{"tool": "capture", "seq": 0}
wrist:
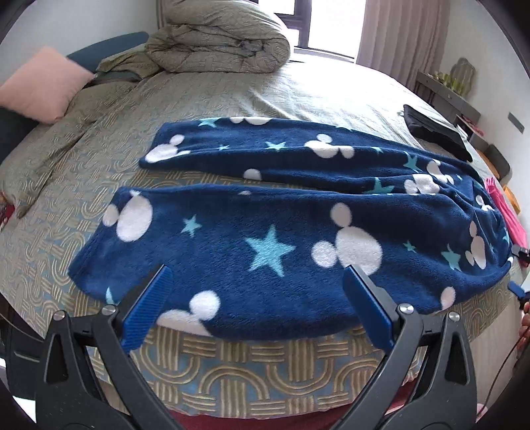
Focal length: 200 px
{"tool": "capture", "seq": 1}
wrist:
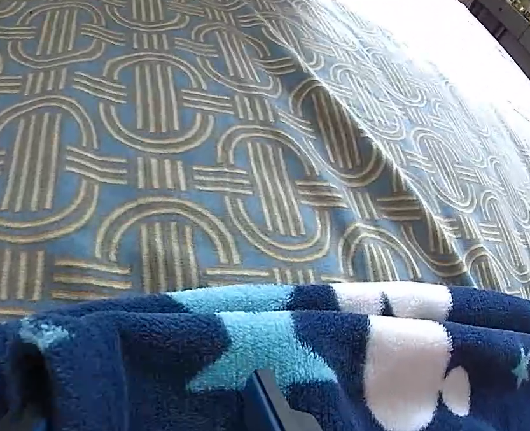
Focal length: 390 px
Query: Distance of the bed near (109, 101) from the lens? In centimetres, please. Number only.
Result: 19.1
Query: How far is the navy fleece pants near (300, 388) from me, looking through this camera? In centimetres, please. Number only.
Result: 12.2
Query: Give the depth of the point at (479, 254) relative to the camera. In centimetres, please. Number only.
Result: 26.7
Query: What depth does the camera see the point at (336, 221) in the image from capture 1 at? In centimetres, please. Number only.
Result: 21.7
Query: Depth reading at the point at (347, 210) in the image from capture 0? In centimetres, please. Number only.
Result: 22.7
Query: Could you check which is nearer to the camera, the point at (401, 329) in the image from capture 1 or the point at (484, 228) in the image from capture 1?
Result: point at (401, 329) in the image from capture 1
